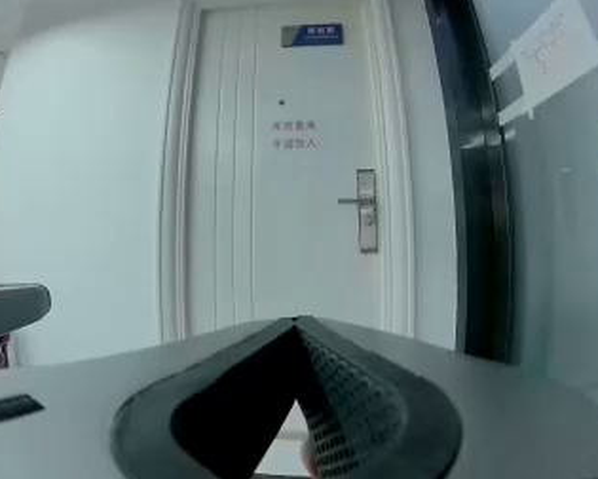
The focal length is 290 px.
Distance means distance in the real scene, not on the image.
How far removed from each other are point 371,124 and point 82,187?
1356mm

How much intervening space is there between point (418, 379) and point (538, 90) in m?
0.989

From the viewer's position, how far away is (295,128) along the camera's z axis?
1.116m

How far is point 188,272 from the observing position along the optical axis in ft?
3.913

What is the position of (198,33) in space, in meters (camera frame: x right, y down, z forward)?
(-0.492, -0.969, 1.102)

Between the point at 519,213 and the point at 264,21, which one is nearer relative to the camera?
the point at 519,213

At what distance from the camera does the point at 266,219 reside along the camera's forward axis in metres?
1.153

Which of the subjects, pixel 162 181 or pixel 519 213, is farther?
pixel 162 181

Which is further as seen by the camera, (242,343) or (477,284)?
(477,284)

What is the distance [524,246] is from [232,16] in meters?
1.565

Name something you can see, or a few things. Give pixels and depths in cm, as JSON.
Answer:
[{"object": "white door", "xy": [283, 200], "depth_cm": 114.2}]

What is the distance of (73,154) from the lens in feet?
3.776

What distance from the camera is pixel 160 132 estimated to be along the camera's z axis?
1.113 m

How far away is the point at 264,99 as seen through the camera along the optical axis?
1.116 m

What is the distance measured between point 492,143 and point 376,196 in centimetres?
49.0

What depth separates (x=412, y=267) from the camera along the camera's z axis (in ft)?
3.510

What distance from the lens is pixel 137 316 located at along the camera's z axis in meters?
1.173

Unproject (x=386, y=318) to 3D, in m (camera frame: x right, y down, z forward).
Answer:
(0.338, 0.314, 1.114)
